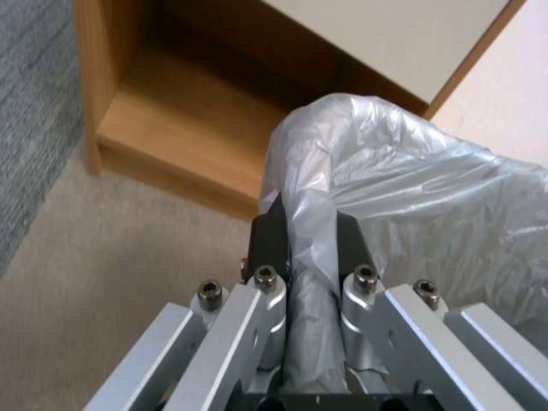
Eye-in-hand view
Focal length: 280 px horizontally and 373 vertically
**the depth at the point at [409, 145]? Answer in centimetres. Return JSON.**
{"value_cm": 14.0}

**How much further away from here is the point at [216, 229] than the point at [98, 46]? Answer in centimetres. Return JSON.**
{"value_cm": 12.6}

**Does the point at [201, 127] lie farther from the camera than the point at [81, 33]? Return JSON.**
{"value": true}

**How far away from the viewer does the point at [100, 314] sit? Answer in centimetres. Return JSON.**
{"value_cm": 32.3}

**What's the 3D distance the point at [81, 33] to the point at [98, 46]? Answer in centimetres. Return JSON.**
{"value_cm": 2.9}

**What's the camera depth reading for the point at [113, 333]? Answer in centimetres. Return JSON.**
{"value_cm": 31.9}

